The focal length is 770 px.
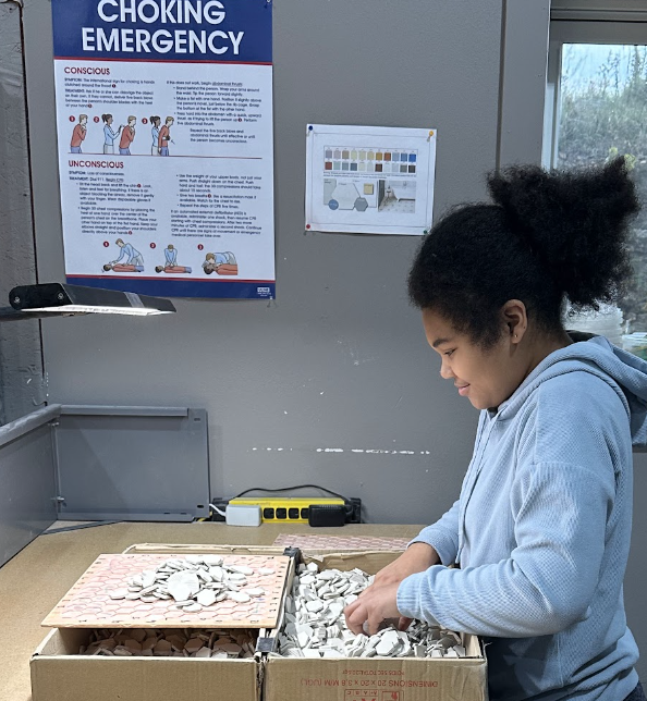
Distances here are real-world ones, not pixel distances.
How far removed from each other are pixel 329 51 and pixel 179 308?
0.71 metres

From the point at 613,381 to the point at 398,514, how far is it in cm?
102

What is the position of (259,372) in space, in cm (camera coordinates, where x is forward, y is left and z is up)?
(196, 16, -6)

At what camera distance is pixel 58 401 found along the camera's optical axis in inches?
78.5

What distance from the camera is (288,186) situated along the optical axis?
1902mm

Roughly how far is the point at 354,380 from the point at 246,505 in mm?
407

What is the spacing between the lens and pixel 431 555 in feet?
4.27

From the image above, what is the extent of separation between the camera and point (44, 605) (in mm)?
1451

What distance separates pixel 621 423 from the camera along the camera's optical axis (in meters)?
1.01

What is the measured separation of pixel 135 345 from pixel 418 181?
0.81 meters

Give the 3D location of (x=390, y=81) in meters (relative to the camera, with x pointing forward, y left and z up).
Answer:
(1.86, -0.16, 0.64)

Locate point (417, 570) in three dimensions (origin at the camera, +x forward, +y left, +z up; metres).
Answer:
(1.27, -0.16, -0.37)

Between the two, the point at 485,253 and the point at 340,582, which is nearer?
the point at 485,253

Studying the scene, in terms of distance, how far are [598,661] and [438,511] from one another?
90cm

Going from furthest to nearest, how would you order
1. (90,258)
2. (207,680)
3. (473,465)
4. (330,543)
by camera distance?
(90,258)
(330,543)
(473,465)
(207,680)

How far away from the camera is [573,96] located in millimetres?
2018

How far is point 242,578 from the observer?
1260 millimetres

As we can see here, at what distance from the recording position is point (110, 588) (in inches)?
47.6

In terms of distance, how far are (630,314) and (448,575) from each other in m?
1.28

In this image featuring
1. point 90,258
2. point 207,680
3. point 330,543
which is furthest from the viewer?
point 90,258

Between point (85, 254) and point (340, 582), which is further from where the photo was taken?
point (85, 254)

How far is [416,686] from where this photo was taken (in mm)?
1010

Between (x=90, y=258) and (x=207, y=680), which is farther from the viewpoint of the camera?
(x=90, y=258)
